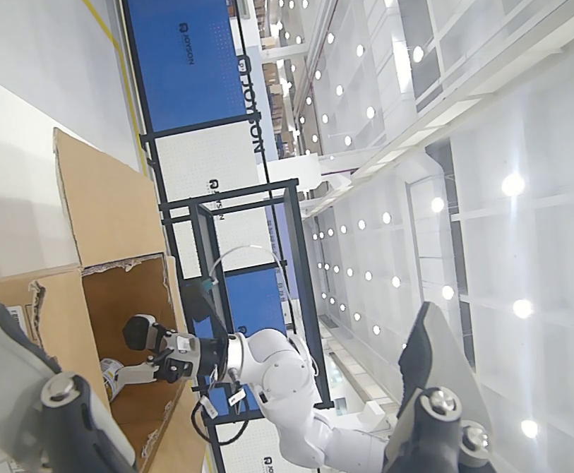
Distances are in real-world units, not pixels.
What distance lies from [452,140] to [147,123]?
4.213 meters

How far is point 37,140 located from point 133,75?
3400mm

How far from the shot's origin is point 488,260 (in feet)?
15.957

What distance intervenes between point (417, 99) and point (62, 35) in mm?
4696

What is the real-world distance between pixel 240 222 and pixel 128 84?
166.2cm

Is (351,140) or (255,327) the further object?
(351,140)

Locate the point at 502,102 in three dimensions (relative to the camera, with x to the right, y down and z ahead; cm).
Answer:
(270.2, -167.0, 465.5)

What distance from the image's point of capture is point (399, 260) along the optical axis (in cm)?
634.2

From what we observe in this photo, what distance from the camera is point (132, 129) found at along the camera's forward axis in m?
3.176

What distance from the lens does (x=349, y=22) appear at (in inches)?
244.64

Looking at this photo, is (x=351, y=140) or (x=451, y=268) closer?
(x=451, y=268)

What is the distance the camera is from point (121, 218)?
38.4 cm

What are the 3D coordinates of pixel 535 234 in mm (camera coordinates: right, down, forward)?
(3027, -21, 4317)

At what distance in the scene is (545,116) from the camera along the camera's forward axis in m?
4.205

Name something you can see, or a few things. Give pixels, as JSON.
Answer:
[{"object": "box", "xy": [72, 314]}]

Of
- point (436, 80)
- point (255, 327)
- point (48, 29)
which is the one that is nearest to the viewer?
point (48, 29)

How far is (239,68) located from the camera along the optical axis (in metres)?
3.464

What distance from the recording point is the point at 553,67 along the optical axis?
13.355ft
